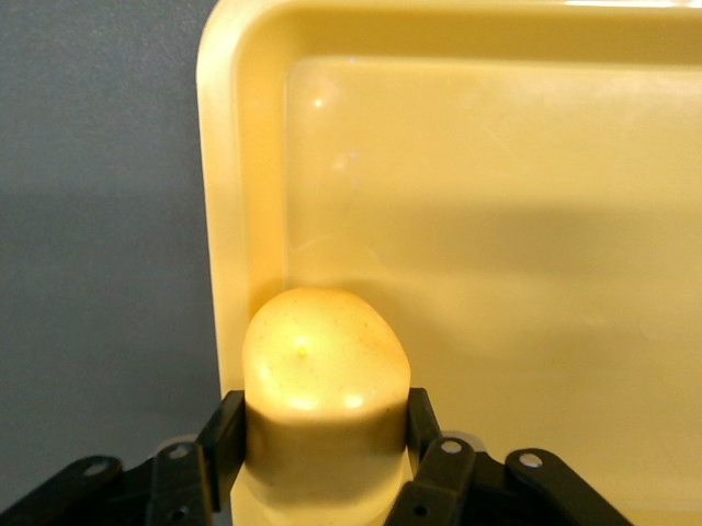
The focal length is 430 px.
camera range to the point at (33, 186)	17.7 centimeters.
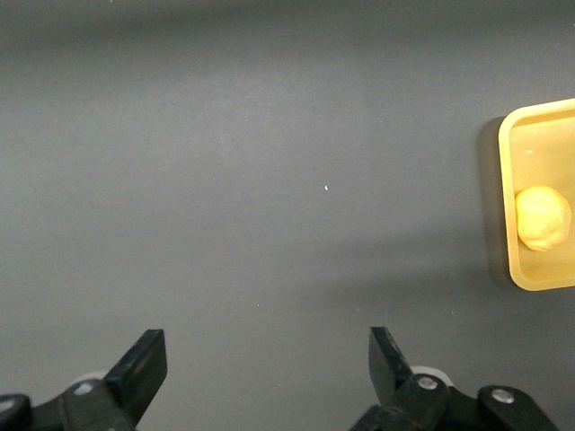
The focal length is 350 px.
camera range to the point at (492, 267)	52.8 centimeters.
